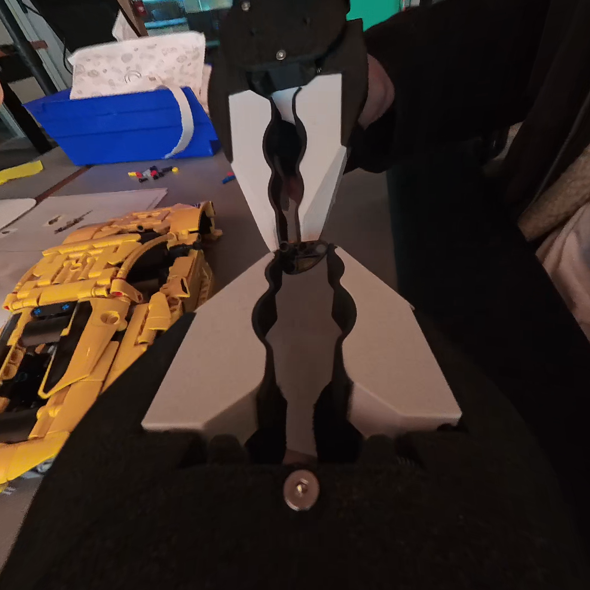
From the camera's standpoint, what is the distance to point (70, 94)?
50.8cm

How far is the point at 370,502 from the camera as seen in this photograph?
0.162 ft

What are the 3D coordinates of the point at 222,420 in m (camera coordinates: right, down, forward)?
(-0.015, 0.027, 0.067)

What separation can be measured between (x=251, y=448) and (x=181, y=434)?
0.387 feet

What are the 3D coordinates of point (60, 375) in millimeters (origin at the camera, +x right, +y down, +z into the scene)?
(-112, 38, 153)

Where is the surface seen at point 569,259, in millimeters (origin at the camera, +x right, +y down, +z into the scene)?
(192, -25, 199)

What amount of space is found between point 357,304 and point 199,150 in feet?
1.587

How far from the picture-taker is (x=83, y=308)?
6.83 inches

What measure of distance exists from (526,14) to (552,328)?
9.62 inches

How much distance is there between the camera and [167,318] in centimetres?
18.5

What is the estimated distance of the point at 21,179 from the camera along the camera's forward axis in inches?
20.88

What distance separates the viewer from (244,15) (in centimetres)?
16.4

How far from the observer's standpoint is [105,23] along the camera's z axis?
45.84 inches

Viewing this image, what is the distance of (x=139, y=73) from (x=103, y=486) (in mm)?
661

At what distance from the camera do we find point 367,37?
21.8 cm

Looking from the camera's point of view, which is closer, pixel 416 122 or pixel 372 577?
pixel 372 577

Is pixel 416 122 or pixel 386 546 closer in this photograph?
pixel 386 546

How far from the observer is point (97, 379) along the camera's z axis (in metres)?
0.155

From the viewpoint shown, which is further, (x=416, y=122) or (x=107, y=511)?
(x=416, y=122)

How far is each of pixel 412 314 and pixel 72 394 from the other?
15.7cm
